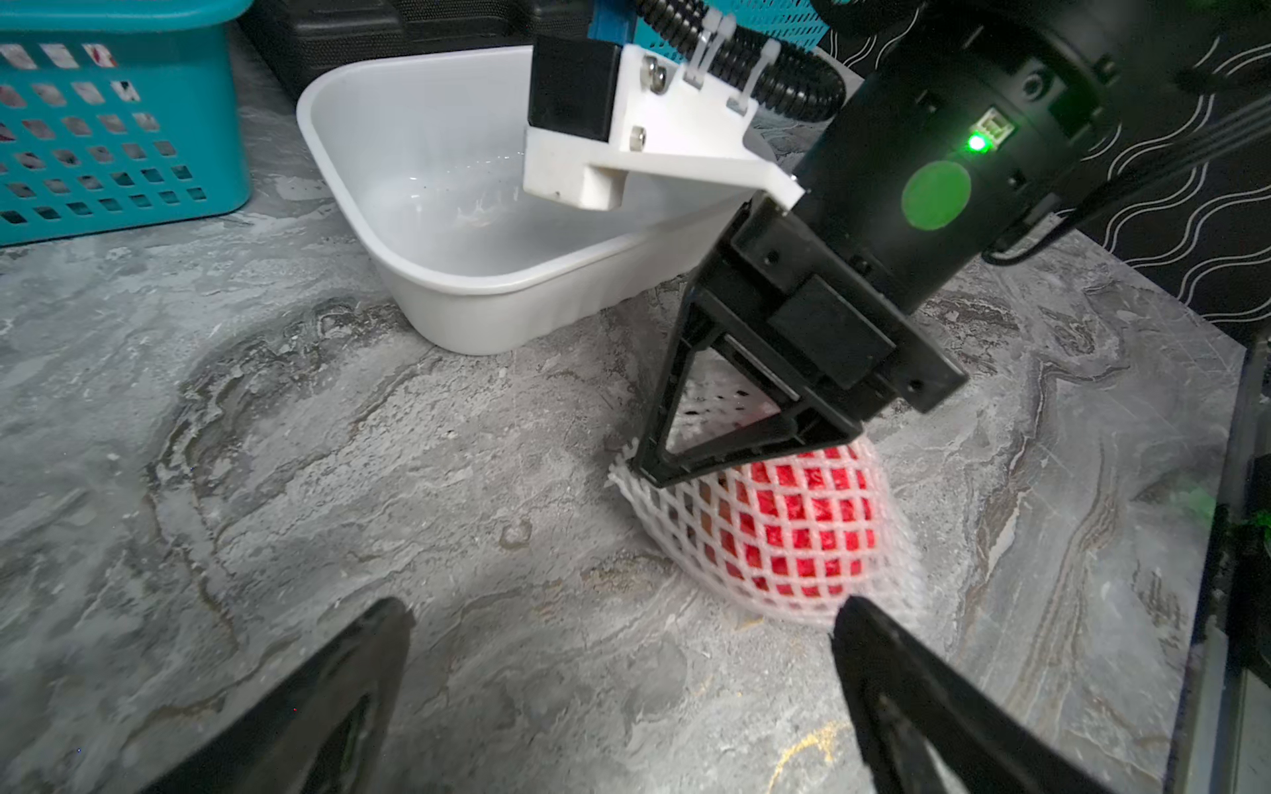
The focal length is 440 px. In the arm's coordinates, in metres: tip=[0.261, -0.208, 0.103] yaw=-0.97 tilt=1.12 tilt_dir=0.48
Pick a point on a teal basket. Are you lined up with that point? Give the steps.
Teal basket: at (121, 144)
Going straight down, the gripper lands at: (571, 671)
Offset right in the picture ~ -0.209 m
Offset up in the picture ~ 0.169 m
Picture right, in the arm's axes = (cos(yaw), sin(yaw)) = (cos(-0.97), sin(-0.97)) = (0.565, -0.825)
Picture up, in the arm's axes = (-sin(yaw), cos(yaw)) = (0.825, 0.565)
Move = offset right * picture right + offset up * picture up = -0.209 * (0.565, -0.825) + 0.169 * (0.825, 0.565) = (0.021, 0.268) m
Goal = tip + move = (0.261, -0.208) + (0.021, 0.268) = (0.282, 0.060) m
Distance to move = sqrt(0.021**2 + 0.268**2) = 0.269 m
Lined up (within 0.02 m)? 0.269 >= 0.02, so no
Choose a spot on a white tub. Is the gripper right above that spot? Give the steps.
White tub: at (381, 147)
Going straight down, the gripper lands at: (571, 671)
Offset right in the picture ~ -0.129 m
Offset up in the picture ~ 0.233 m
Picture right, in the arm's axes = (cos(yaw), sin(yaw)) = (cos(-0.97), sin(-0.97)) = (0.565, -0.825)
Picture up, in the arm's axes = (-sin(yaw), cos(yaw)) = (0.825, 0.565)
Move = offset right * picture right + offset up * picture up = -0.129 * (0.565, -0.825) + 0.233 * (0.825, 0.565) = (0.119, 0.238) m
Goal = tip + move = (0.261, -0.208) + (0.119, 0.238) = (0.380, 0.030) m
Distance to move = sqrt(0.119**2 + 0.238**2) = 0.266 m
Lined up (within 0.02 m)? 0.266 >= 0.02, so no
